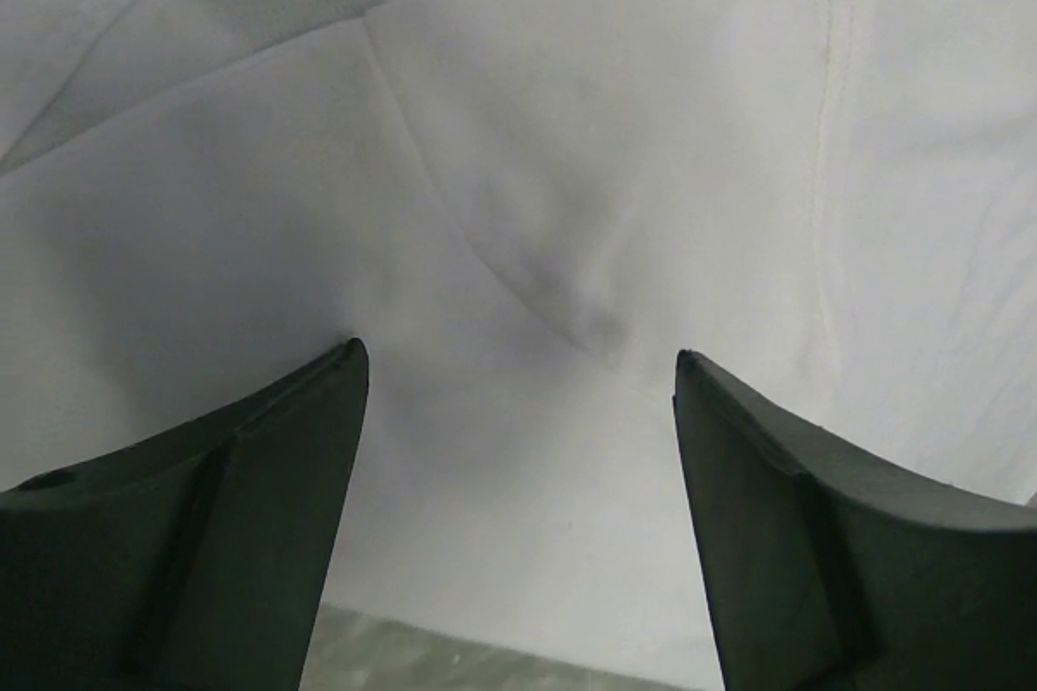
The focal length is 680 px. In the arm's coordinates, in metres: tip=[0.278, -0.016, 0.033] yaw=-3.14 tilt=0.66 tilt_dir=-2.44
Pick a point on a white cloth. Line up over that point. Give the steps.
White cloth: pixel (541, 130)
Where the gripper would land: (470, 311)
Error right in the picture ≈ 0.019 m
Error up in the picture ≈ 0.044 m
Picture right, in the arm's axes = (cos(yaw), sin(yaw)) = (cos(-3.14), sin(-3.14)) = (-1.000, -0.002)
Picture up, in the arm's axes = (-sin(yaw), cos(yaw)) = (0.002, -1.000)
Move = error right · picture right + error up · picture up = 0.019 · (-1.000, -0.002) + 0.044 · (0.002, -1.000) = (-0.019, -0.044) m
New position = tip + move = (0.278, -0.016) + (-0.019, -0.044) = (0.259, -0.060) m
Distance to move = √((-0.019)² + (-0.044)²) = 0.048 m
Lined up to begin with (within 0.02 m)? 0.048 ≥ 0.02, so no
